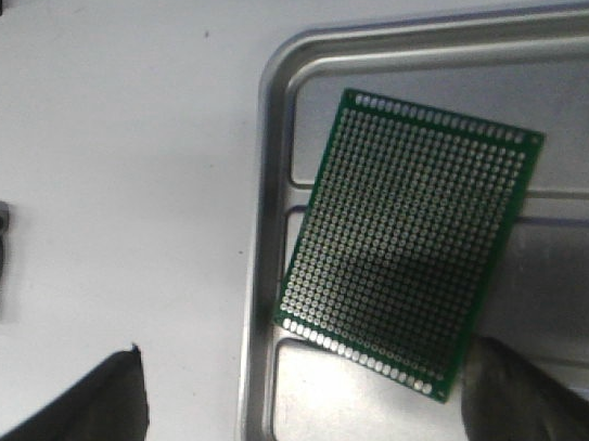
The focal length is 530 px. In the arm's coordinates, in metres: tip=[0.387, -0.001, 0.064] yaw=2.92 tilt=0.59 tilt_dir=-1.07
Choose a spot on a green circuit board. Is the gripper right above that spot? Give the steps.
Green circuit board: pixel (411, 241)
Spot straight below the gripper: (377, 351)
Gap right in the picture ≈ 0.012 m
Gap up in the picture ≈ 0.033 m
Picture right, in the arm's axes = (cos(yaw), sin(yaw)) = (cos(2.92), sin(2.92)) = (-0.976, 0.220)
Picture up, in the arm's axes = (-sin(yaw), cos(yaw)) = (-0.220, -0.976)
Move = gap right × picture right + gap up × picture up = 0.012 × (-0.976, 0.220) + 0.033 × (-0.220, -0.976) = (-0.019, -0.030) m
Target = tip + move = (0.387, -0.001) + (-0.019, -0.030) = (0.368, -0.031) m
Length of the move = √((-0.019)² + (-0.030)²) = 0.036 m
Lined up (within 0.02 m)? 0.036 ≥ 0.02, so no
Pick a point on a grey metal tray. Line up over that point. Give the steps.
Grey metal tray: pixel (265, 316)
Spot straight below the gripper: (377, 351)
Gap right in the picture ≈ -0.038 m
Gap up in the picture ≈ 0.010 m
Picture right, in the arm's axes = (cos(yaw), sin(yaw)) = (cos(2.92), sin(2.92)) = (-0.976, 0.220)
Picture up, in the arm's axes = (-sin(yaw), cos(yaw)) = (-0.220, -0.976)
Move = gap right × picture right + gap up × picture up = -0.038 × (-0.976, 0.220) + 0.010 × (-0.220, -0.976) = (0.035, -0.018) m
Target = tip + move = (0.387, -0.001) + (0.035, -0.018) = (0.422, -0.019) m
Length of the move = √(0.035² + (-0.018)²) = 0.039 m
Lined up to begin with (within 0.02 m)? 0.039 ≥ 0.02, so no
